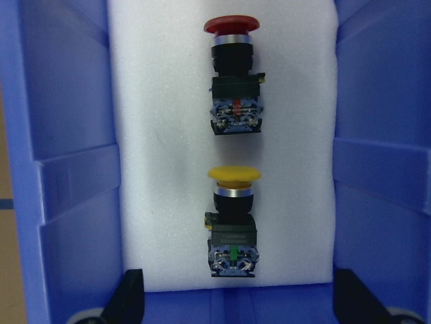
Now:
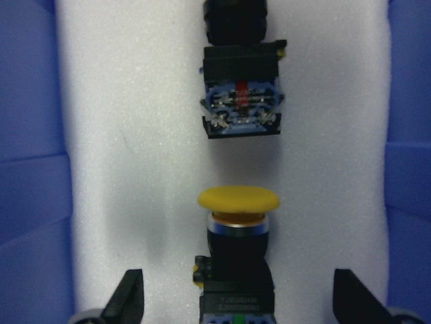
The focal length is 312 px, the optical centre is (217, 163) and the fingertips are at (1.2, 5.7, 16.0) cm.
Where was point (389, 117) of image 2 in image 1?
[336, 120]
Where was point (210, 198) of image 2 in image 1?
[215, 173]
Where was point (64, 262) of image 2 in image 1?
[116, 216]
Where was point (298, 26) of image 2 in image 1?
[275, 58]
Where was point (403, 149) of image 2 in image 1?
[344, 142]
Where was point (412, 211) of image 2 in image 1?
[350, 184]
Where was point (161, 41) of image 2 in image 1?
[182, 68]
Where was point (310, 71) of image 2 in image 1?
[283, 89]
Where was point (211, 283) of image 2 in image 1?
[217, 226]
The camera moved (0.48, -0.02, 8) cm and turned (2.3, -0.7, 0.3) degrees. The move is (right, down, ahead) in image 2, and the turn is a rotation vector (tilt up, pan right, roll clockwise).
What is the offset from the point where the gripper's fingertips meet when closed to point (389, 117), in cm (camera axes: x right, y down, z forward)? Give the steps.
Same point in image 1: (336, 120)
Lens distortion: small
Without the rotation = (336, 120) rotated by (-2.3, 0.7, -0.3) degrees = (340, 132)
Disparity in x = 340 - 389 = -49 px
Pixels from centre = 340 - 217 = 123 px
Depth = (focal length * move right - pixels from centre * move ahead) / disparity = (312 * 0.48 - 123 * 8) / (-49) = (149.76 - 984) / (-49) = -834.24 / (-49) = 17.0 cm
Right of the camera = (x - centre x) * depth / focal length = (389 - 217) * 17.0 / 312 = 9.4 cm
Down from the camera = (y - centre y) * depth / focal length = (117 - 163) * 17.0 / 312 = -2.5 cm
Offset = (right, down, depth) - fingertips = (9.4, -2.5, 17.0) - (1.2, 5.7, 16.0) = (8.2, -8.2, 1.0) cm
Between the fingers? no
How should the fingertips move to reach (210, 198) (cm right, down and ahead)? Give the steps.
Same point in image 1: (215, 173)
Lens distortion: small
Without the rotation = (215, 173) rotated by (-2.3, 0.7, -0.3) degrees = (219, 186)
Disparity in y = 186 - 198 = -12 px
Pixels from centre = 186 - 163 = 23 px
Depth = (focal length * move down - pixels from centre * move ahead) / disparity = (312 * (-0.02) - 23 * 8) / (-12) = (-6.24 - 184) / (-12) = -190.24 / (-12) = 15.9 cm
Right of the camera = (x - centre x) * depth / focal length = (210 - 217) * 15.9 / 312 = -0.4 cm
Down from the camera = (y - centre y) * depth / focal length = (198 - 163) * 15.9 / 312 = 1.8 cm
Offset = (right, down, depth) - fingertips = (-0.4, 1.8, 15.9) - (1.2, 5.7, 16.0) = (-1.6, -3.9, -0.1) cm
Between the fingers? no
